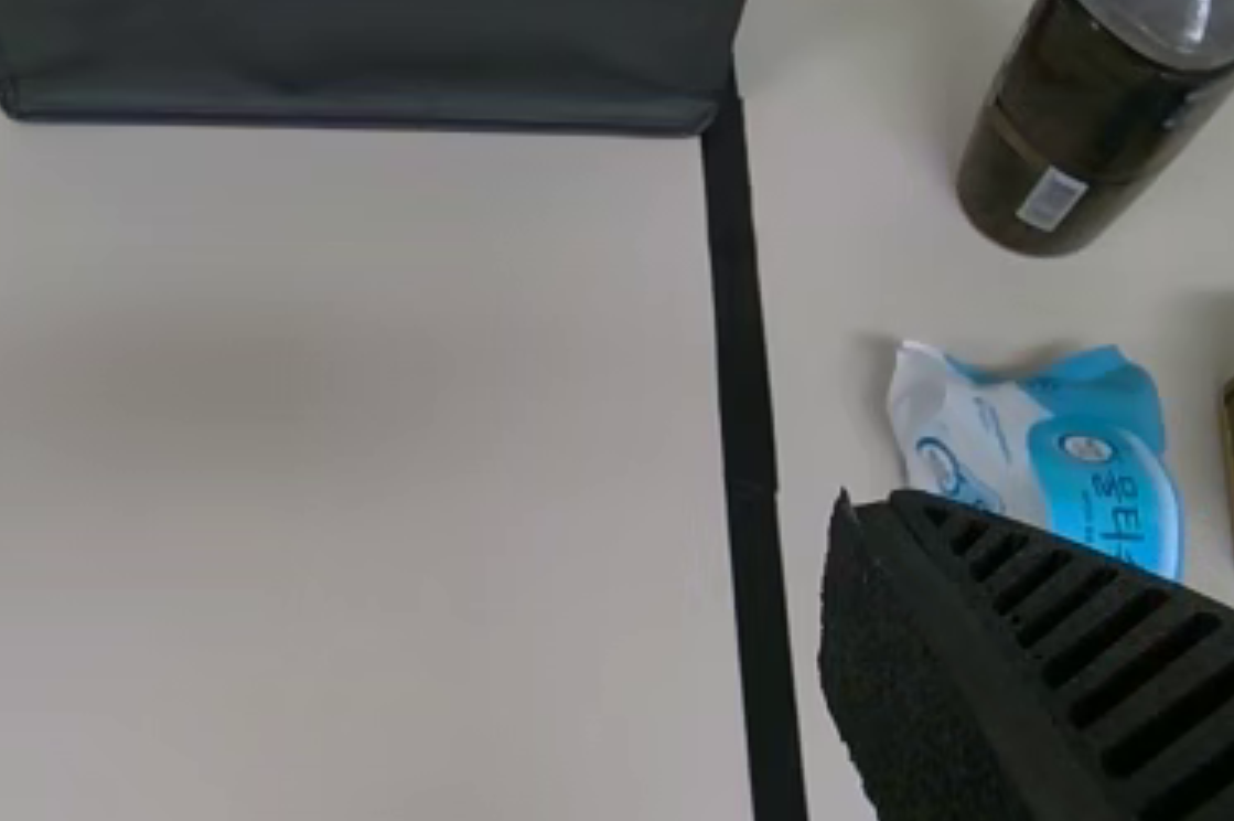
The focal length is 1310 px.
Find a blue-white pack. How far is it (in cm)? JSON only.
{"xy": [1053, 448], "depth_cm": 41.3}
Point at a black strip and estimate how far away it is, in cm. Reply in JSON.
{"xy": [739, 299], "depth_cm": 50.3}
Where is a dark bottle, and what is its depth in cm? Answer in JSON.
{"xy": [1166, 4], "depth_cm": 40.1}
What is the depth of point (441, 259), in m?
0.509
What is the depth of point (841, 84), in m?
0.548
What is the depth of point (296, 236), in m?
0.512
